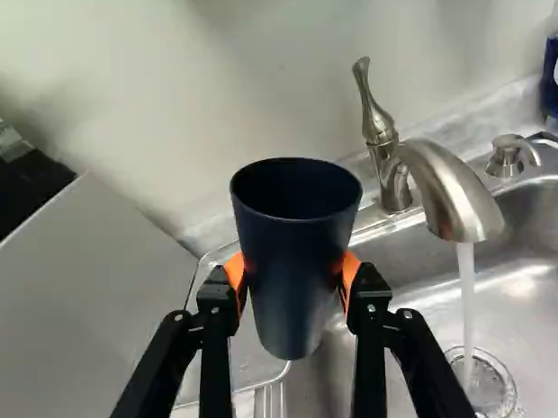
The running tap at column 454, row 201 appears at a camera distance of 16.2 centimeters.
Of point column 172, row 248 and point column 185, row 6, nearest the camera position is point column 185, row 6.
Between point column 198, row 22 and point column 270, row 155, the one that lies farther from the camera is point column 270, row 155.
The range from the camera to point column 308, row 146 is 45.2 centimeters.
